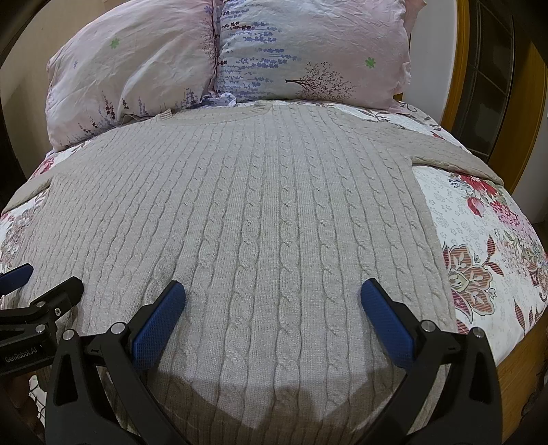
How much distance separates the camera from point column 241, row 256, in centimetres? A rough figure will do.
About 13 centimetres from the camera.
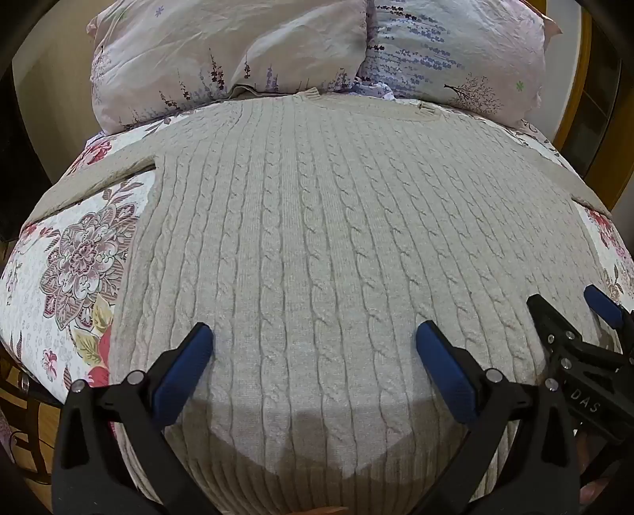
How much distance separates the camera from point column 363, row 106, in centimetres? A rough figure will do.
About 29 centimetres from the camera.
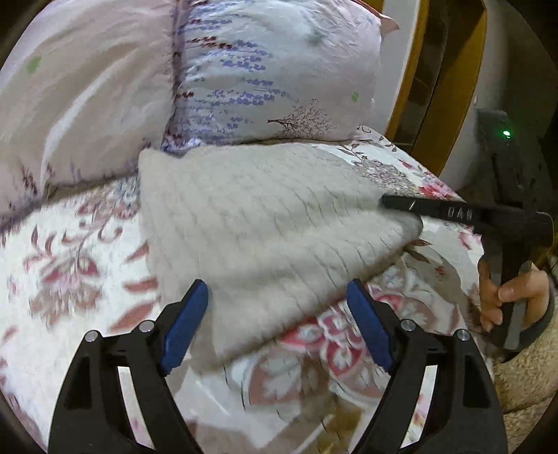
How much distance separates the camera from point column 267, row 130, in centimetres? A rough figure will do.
About 33 centimetres from the camera.
